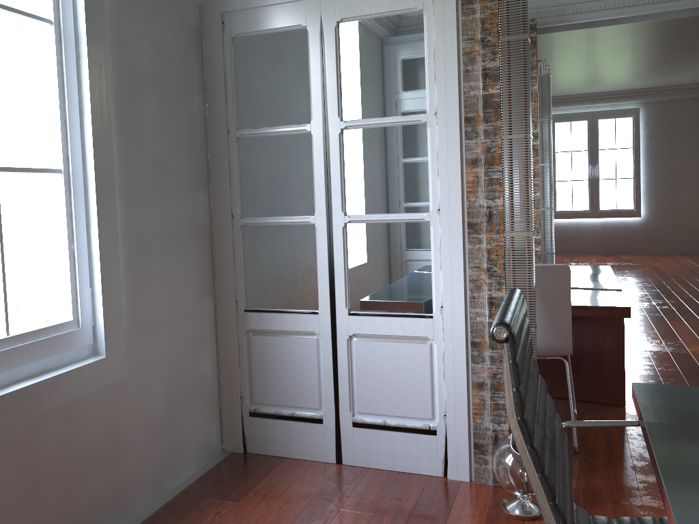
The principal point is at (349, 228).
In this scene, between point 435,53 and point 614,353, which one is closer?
point 435,53

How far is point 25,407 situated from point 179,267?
939 millimetres

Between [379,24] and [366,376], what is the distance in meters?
1.60

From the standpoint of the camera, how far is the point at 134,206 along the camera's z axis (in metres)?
2.51

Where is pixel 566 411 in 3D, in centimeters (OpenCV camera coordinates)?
(123, 104, 343)

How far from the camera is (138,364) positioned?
2.51 meters

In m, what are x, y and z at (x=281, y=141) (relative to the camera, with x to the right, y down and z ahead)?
(-0.32, -0.41, 2.89)

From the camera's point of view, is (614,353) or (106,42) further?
(614,353)

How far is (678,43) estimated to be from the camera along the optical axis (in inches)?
294

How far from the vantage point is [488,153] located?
2.52 metres

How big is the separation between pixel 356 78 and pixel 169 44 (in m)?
0.86

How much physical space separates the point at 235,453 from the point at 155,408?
617 mm

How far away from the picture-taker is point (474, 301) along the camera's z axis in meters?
2.58

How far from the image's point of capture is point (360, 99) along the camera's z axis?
2.74 m

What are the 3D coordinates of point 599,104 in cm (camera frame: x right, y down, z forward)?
(464, -229, 1121)

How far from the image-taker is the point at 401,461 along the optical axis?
2.76 metres

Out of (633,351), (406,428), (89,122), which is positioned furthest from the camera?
(633,351)

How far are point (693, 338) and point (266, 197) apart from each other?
395cm

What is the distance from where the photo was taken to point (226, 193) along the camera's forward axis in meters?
2.98

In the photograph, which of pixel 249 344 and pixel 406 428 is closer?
pixel 406 428

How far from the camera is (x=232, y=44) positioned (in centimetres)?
294

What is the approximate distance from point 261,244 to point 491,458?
143 centimetres

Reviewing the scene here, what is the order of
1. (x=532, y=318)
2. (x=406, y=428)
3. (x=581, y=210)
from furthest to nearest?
1. (x=581, y=210)
2. (x=406, y=428)
3. (x=532, y=318)
